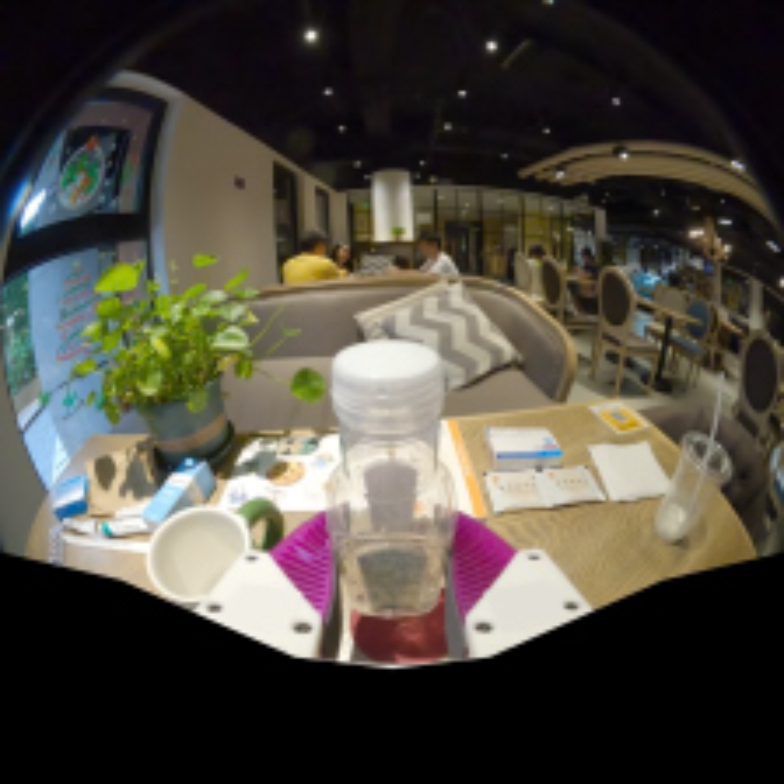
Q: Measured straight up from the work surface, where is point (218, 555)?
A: It's 0.053m up.
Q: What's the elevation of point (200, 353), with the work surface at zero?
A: It's 0.149m up.
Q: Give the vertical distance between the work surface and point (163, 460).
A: It's 0.022m up.
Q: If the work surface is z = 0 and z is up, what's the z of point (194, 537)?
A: It's 0.075m up.
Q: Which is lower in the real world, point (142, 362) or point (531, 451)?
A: It's point (531, 451).
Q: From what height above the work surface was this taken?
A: It's 0.250m up.
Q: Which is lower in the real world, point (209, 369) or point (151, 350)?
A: Point (209, 369) is lower.
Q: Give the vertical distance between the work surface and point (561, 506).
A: It's 0.000m up.
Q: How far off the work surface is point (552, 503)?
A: Its height is 0.000m.
